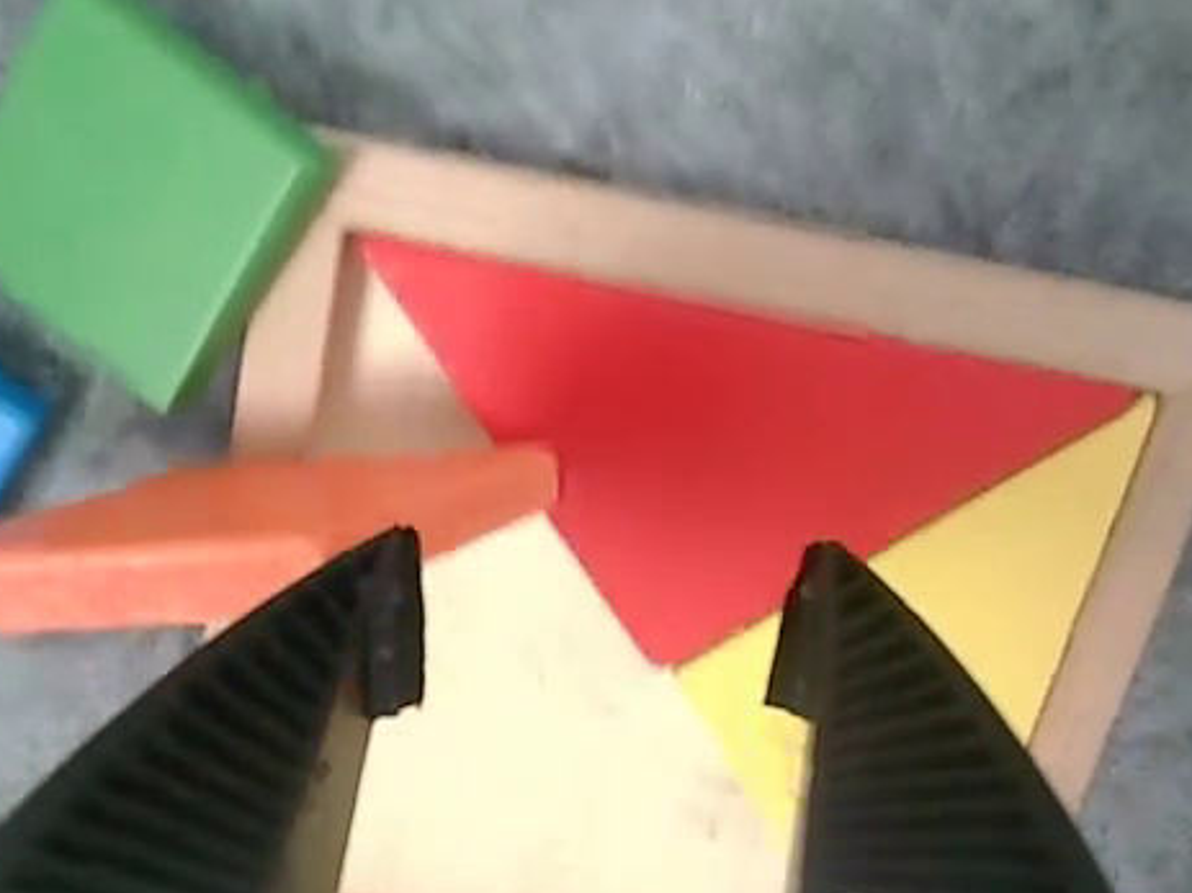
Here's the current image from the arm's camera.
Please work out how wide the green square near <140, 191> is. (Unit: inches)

~1.4in

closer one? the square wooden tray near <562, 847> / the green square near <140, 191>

the green square

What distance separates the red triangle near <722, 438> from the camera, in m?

~0.146m

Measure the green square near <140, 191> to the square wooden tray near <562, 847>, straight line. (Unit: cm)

~11.0cm

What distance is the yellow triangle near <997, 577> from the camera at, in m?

~0.153m

